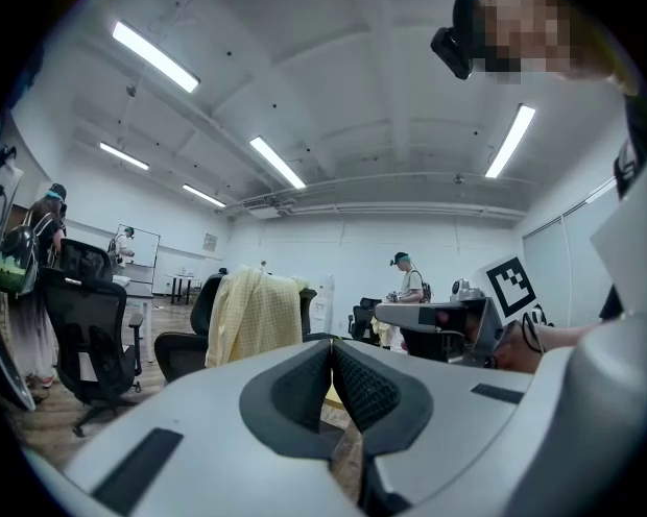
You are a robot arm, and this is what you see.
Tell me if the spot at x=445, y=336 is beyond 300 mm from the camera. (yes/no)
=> no
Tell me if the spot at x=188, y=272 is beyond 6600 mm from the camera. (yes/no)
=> no
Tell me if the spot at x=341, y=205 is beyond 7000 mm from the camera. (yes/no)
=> no
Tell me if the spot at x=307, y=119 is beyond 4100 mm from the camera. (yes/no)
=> no
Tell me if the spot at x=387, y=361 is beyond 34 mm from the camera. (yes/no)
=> yes
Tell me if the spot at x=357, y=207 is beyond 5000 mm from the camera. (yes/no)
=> no
